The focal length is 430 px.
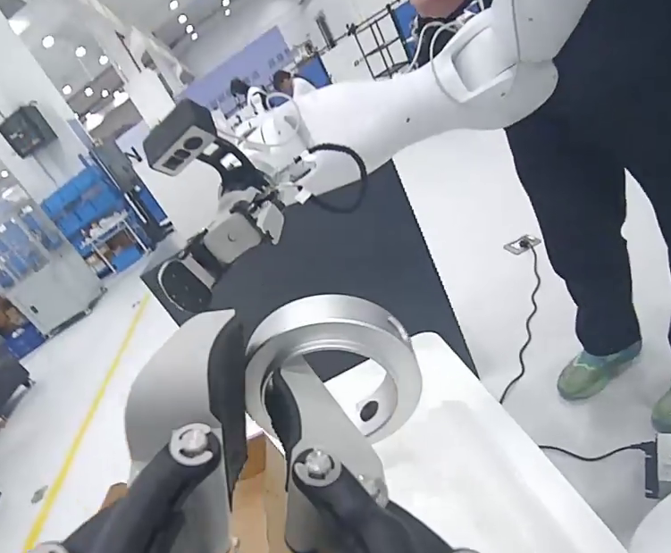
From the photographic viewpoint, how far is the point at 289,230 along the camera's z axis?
1.170m

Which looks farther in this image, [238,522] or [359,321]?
[238,522]

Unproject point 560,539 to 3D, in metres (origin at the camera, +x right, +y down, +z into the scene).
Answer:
(0.201, 0.229, 0.372)

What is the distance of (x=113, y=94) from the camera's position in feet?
22.543

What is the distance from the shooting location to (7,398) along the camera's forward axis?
372.0 cm

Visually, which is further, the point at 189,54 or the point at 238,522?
the point at 189,54

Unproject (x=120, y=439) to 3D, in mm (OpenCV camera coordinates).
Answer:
(-1266, 953, 2258)

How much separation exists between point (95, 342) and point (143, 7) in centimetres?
571.2

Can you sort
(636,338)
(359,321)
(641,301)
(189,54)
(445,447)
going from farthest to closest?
(189,54)
(641,301)
(636,338)
(445,447)
(359,321)

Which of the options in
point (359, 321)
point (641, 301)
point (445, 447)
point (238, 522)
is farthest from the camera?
point (641, 301)

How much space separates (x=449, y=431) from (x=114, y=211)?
659.4cm

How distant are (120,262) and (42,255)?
1.192 m

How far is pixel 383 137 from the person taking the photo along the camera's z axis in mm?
560

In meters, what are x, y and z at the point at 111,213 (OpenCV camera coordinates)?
(-3.241, -0.959, 6.004)

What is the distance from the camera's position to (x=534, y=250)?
211.8 centimetres

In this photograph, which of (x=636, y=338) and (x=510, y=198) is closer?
(x=636, y=338)

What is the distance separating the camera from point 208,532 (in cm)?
8.1

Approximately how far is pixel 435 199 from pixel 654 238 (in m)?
1.510

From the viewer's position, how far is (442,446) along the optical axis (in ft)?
1.539

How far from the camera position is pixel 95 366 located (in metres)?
3.621

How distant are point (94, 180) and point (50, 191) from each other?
61.5cm

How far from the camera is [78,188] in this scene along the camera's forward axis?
5698 millimetres

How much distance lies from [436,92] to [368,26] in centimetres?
733.1
